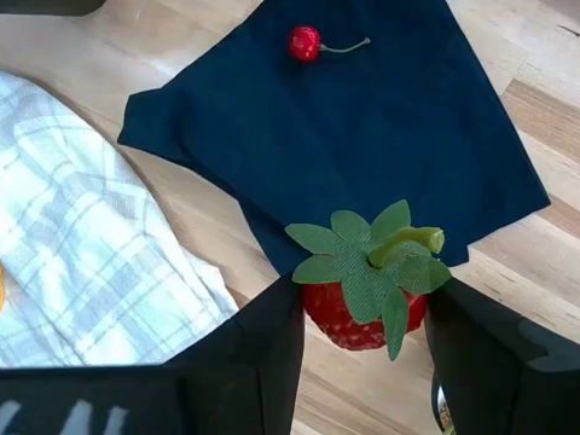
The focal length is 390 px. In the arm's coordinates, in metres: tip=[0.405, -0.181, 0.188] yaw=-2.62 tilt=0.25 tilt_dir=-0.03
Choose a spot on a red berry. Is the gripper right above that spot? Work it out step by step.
Red berry: at (306, 38)
Where the gripper would land: (369, 283)
Error right in the picture ≈ -0.064 m
Error up in the picture ≈ 0.099 m
Picture right, in the arm's axes = (cos(yaw), sin(yaw)) = (cos(-2.62), sin(-2.62)) = (-0.867, -0.498)
Picture up, in the arm's axes = (-sin(yaw), cos(yaw)) = (0.498, -0.867)
Move = error right · picture right + error up · picture up = -0.064 · (-0.867, -0.498) + 0.099 · (0.498, -0.867) = (0.105, -0.054) m
New position = tip + move = (0.405, -0.181) + (0.105, -0.054) = (0.510, -0.235) m
Distance to move = √(0.105² + (-0.054)²) = 0.118 m
Lined up (within 0.02 m)? 0.118 ≥ 0.02, so no
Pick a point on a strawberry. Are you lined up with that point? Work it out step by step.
Strawberry: at (370, 273)
Where the gripper would land: (369, 283)
Error right in the picture ≈ 0.001 m
Error up in the picture ≈ 0.008 m
Picture right, in the arm's axes = (cos(yaw), sin(yaw)) = (cos(-2.62), sin(-2.62)) = (-0.867, -0.498)
Picture up, in the arm's axes = (-sin(yaw), cos(yaw)) = (0.498, -0.867)
Move = error right · picture right + error up · picture up = 0.001 · (-0.867, -0.498) + 0.008 · (0.498, -0.867) = (0.003, -0.007) m
New position = tip + move = (0.405, -0.181) + (0.003, -0.007) = (0.408, -0.188) m
Distance to move = √(0.003² + (-0.007)²) = 0.008 m
Lined up (within 0.02 m)? 0.008 < 0.02, so yes
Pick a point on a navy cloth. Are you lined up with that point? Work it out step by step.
Navy cloth: at (365, 128)
Where the gripper would land: (369, 283)
Error right in the picture ≈ -0.026 m
Error up in the picture ≈ 0.040 m
Picture right, in the arm's axes = (cos(yaw), sin(yaw)) = (cos(-2.62), sin(-2.62)) = (-0.867, -0.498)
Picture up, in the arm's axes = (-sin(yaw), cos(yaw)) = (0.498, -0.867)
Move = error right · picture right + error up · picture up = -0.026 · (-0.867, -0.498) + 0.040 · (0.498, -0.867) = (0.042, -0.022) m
New position = tip + move = (0.405, -0.181) + (0.042, -0.022) = (0.447, -0.203) m
Distance to move = √(0.042² + (-0.022)²) = 0.047 m
Lined up (within 0.02 m)? 0.047 ≥ 0.02, so no
